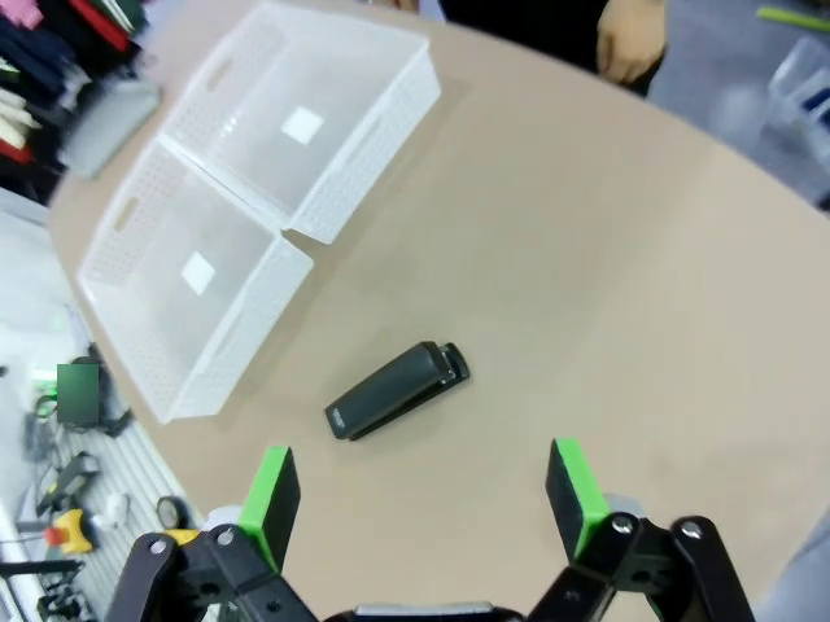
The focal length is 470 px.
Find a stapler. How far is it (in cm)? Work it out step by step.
Pixel: (396, 390)
Edges: (329, 424), (458, 352)
Span in pixels = sqrt((458 - 329)**2 + (424 - 352)**2) = 148 px
Physical span ~ 11.9 cm
Distance = focal length * physical span / span in pixels = 470 * 11.9 / 148 = 37.8 cm
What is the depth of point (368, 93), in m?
0.470
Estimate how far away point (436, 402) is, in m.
0.381
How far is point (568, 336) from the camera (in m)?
0.354
